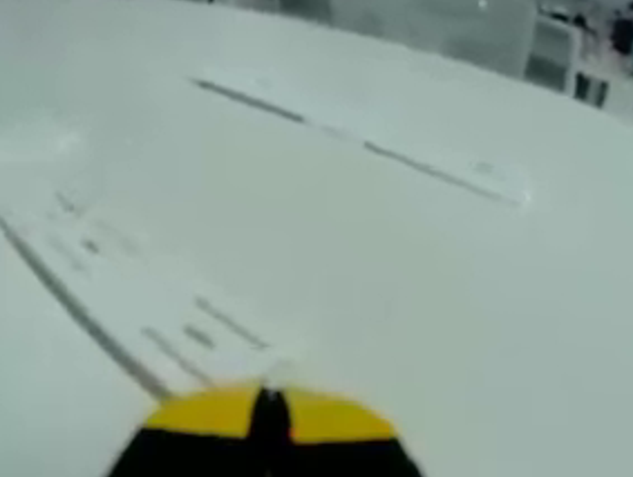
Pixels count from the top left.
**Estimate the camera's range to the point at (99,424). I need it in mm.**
about 106 mm

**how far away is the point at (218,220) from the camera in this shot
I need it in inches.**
about 8.0 in

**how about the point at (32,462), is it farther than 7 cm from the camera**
yep

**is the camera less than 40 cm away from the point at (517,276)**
yep

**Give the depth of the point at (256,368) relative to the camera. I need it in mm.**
about 137 mm

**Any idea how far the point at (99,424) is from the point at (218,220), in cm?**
about 11.3 cm

